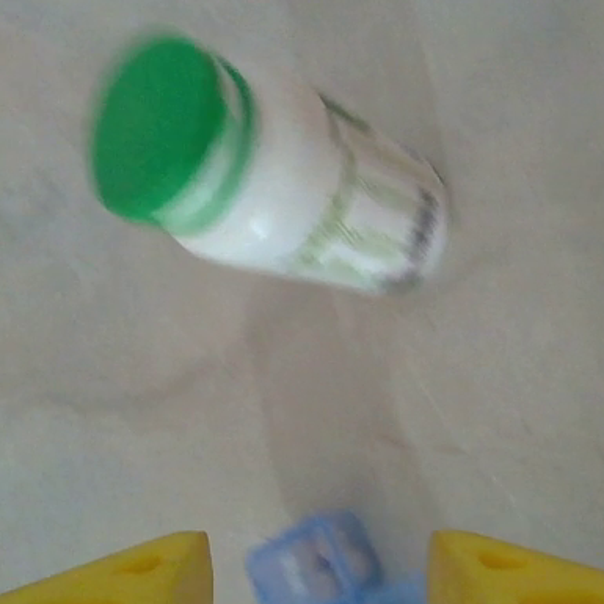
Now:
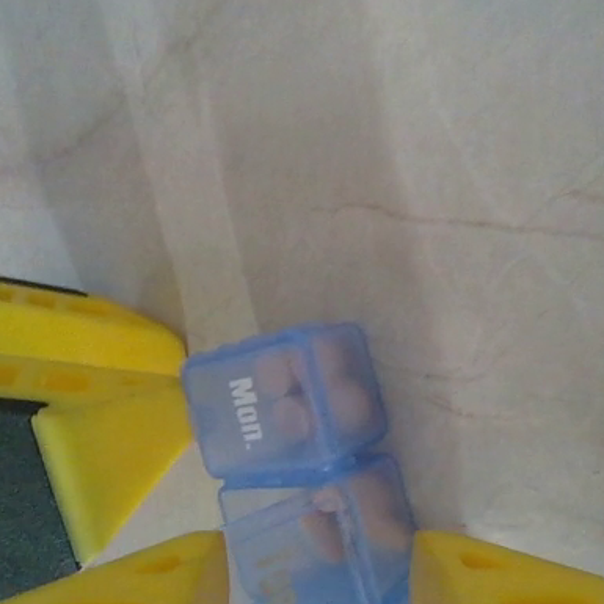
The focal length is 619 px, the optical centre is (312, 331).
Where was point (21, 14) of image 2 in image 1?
[125, 305]
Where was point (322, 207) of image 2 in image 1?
[345, 440]
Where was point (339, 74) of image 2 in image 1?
[353, 363]
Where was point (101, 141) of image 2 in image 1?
[184, 391]
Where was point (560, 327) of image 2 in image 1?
[492, 510]
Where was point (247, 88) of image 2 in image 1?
[294, 366]
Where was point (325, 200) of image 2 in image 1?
[347, 435]
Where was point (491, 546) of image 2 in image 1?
on the gripper
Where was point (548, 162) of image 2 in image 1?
[474, 418]
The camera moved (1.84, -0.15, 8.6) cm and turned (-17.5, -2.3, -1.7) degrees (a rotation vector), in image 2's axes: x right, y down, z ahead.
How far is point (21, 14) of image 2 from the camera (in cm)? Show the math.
In image 1: (125, 305)
Lens distortion: small
Without the rotation = (125, 305) rotated by (17.5, 2.3, 1.7) degrees = (145, 103)
Shift in x = 145 − 21 = 124 px
Pixels from centre = 145 − 312 = -167 px
Depth = (focal length × move right − pixels from centre × move ahead) ÷ shift = (619 × 1.84 − (-167) × 8.6) ÷ 124 = (1138.96 − (-1436.2)) ÷ 124 = 2575.16 ÷ 124 = 20.8 cm
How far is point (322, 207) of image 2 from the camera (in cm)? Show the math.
In image 1: (345, 440)
Lens distortion: small
Without the rotation = (345, 440) rotated by (17.5, 2.3, 1.7) degrees = (369, 251)
Shift in x = 369 − 322 = 47 px
Pixels from centre = 369 − 312 = 57 px
Depth = (focal length × move right − pixels from centre × move ahead) ÷ shift = (619 × 1.84 − 57 × 8.6) ÷ 47 = (1138.96 − 490.2) ÷ 47 = 648.76 ÷ 47 = 13.8 cm
